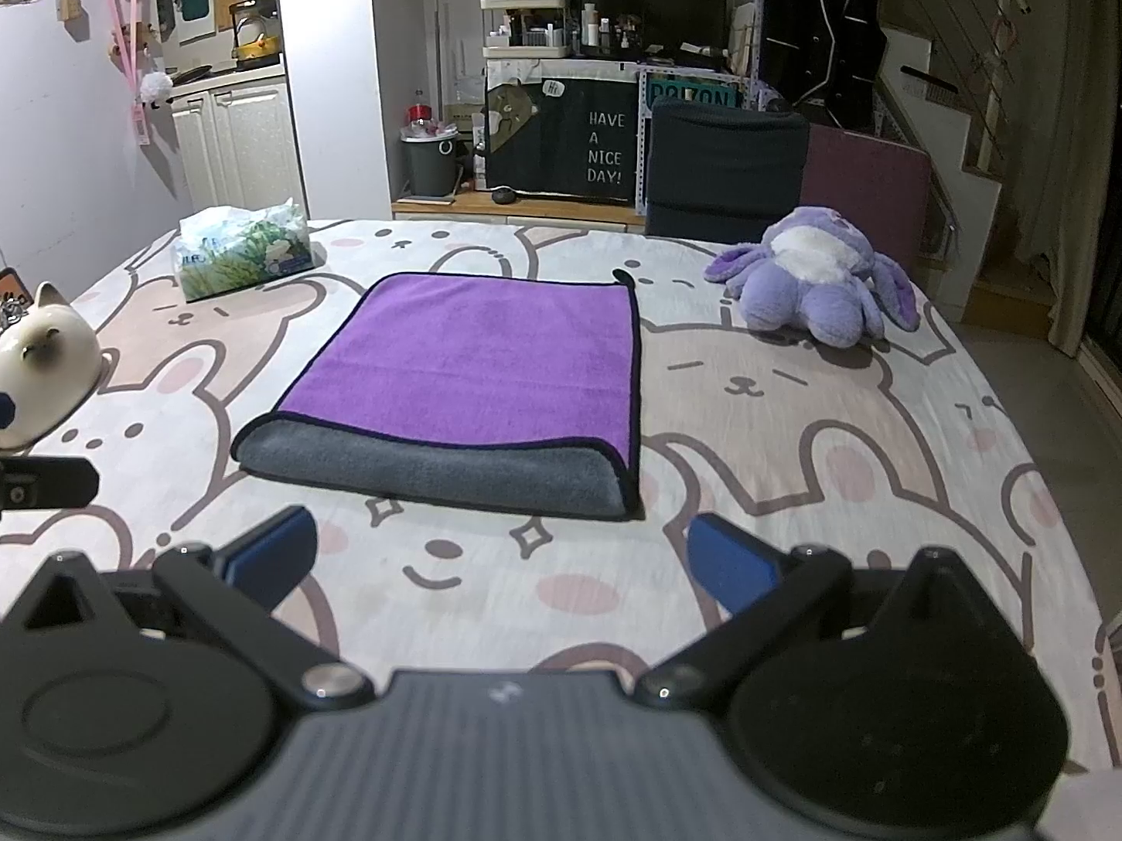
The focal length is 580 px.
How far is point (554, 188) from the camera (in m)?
2.259
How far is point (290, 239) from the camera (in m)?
0.661
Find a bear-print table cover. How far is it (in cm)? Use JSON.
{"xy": [874, 452], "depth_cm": 39.9}
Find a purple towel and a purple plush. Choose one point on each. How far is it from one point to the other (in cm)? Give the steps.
Purple towel: pixel (462, 372), depth ≈ 50.1 cm
Purple plush: pixel (806, 274), depth ≈ 51.1 cm
Difference across the image ≈ 35.1 cm
Depth difference = 51.1 − 50.1 = 1.0 cm
Total distance = √(difference across the image² + depth difference²) = √(35.1² + 1.0²) = 35.1 cm
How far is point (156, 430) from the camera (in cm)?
45.1
